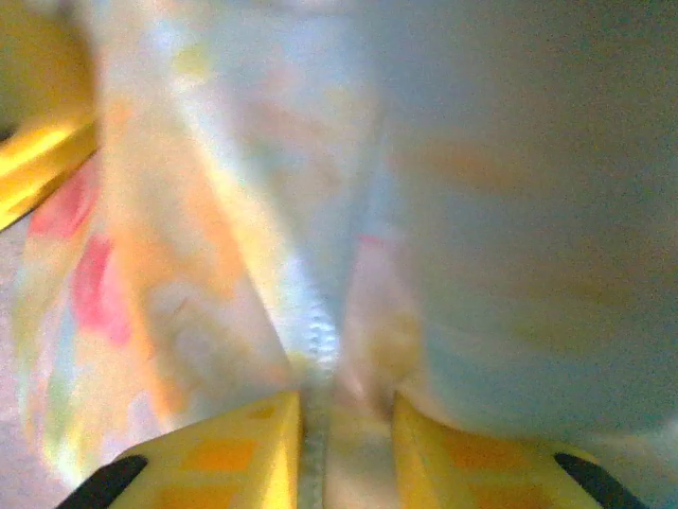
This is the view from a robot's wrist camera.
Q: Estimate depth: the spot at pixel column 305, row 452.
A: 9.9 cm
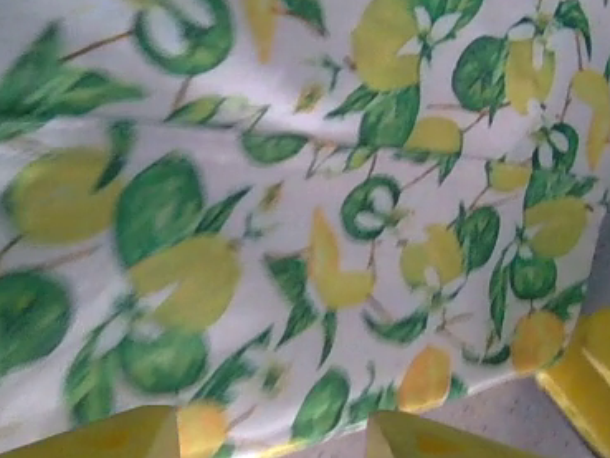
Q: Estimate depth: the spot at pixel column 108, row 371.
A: 12.9 cm
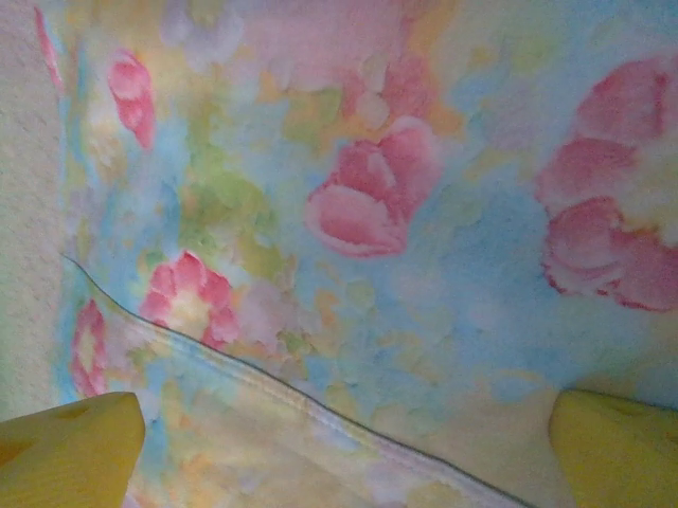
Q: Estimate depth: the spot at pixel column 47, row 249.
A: 24.6 cm
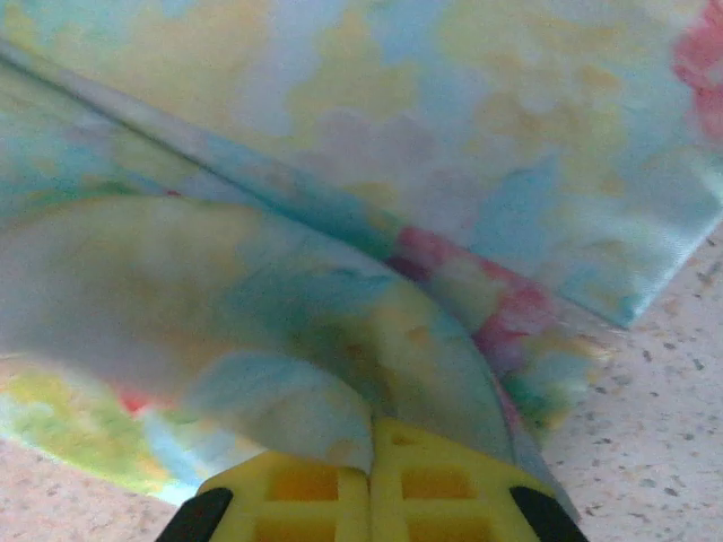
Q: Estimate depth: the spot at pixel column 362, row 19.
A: 10.2 cm
